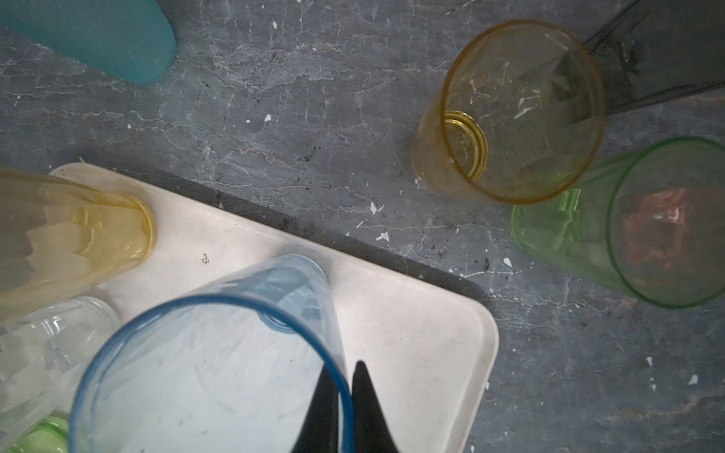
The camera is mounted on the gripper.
### Please say if the short green tumbler @ (602, 225) is on the left or right of the tool.
right

### Give me the fingertip distance to the tray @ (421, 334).
14.3 centimeters

### What is the remaining forward travel for the fingers to reach the short green tumbler @ (602, 225)?
5.6 centimeters

